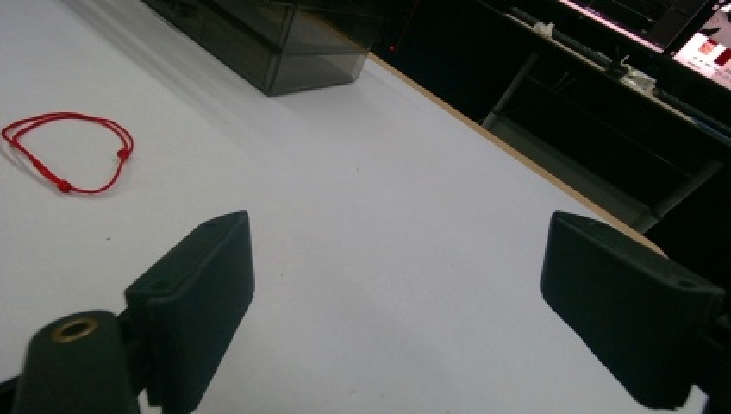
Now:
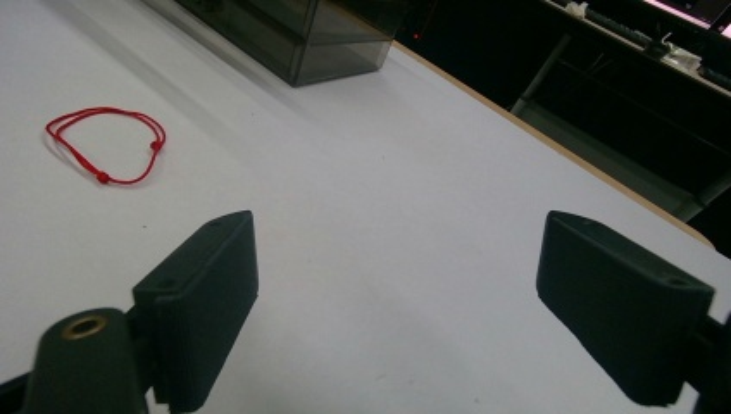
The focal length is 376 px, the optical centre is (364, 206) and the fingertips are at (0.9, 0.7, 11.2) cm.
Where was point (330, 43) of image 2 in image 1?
[306, 54]
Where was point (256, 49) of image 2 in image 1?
[230, 57]
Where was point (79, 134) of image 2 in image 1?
[38, 140]
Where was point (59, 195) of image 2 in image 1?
[14, 205]
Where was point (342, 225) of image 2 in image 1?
[315, 236]
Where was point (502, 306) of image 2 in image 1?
[476, 315]
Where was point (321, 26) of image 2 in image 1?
[297, 37]
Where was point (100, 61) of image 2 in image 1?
[64, 64]
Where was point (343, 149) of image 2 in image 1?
[318, 159]
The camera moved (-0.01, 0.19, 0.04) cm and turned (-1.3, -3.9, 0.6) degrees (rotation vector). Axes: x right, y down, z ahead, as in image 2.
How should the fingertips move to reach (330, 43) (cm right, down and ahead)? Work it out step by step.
Same point in image 1: (306, 54)
Lens distortion: small
Without the rotation = (306, 54) rotated by (1.3, 3.9, -0.6) degrees = (330, 46)
Disparity in y = 46 - 43 = 3 px, too small to triangulate
Depth by eye ≈ 29.9 cm
Right of the camera = (x - centre x) · depth / focal length = (330 - 364) · 29.9 / 376 = -2.7 cm
Down from the camera = (y - centre y) · depth / focal length = (43 - 206) · 29.9 / 376 = -13.0 cm
Offset = (right, down, depth) - fingertips = (-2.7, -13.0, 29.9) - (0.9, 0.7, 11.2) = (-3.6, -13.7, 18.7) cm
If I closed now, would that point be between the fingertips? no
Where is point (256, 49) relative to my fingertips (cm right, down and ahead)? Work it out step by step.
Same point in image 1: (230, 57)
Lens distortion: small
Without the rotation = (230, 57) rotated by (1.3, 3.9, -0.6) degrees = (256, 52)
Disparity in y = 52 - 49 = 3 px, too small to triangulate
Depth by eye ≈ 30.4 cm
Right of the camera ≈ -8.9 cm
Down from the camera ≈ -12.8 cm
Offset = (right, down, depth) - fingertips = (-8.9, -12.8, 30.4) - (0.9, 0.7, 11.2) = (-9.8, -13.5, 19.2) cm
If I closed now, would that point be between the fingertips? no
